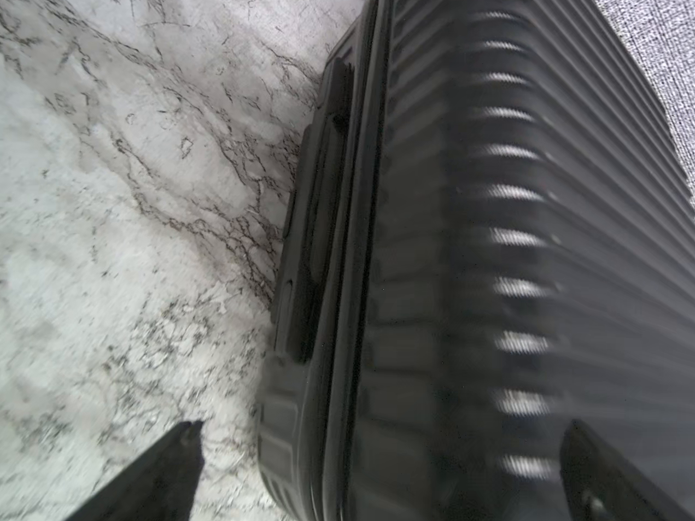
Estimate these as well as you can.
In the end effector frame, what up/down move lines me up with the case near [490, 237]?
1: down by 1.1 inches 2: up by 1.1 inches
2
Checking alignment with the case near [490, 237]: does the arm go left or right?
1: right 2: left
1
find the forward offset of the case near [490, 237] from the fingertips along the approach axis
1: 2.1 inches 2: 1.5 inches 3: 4.4 inches 4: 3.1 inches
1
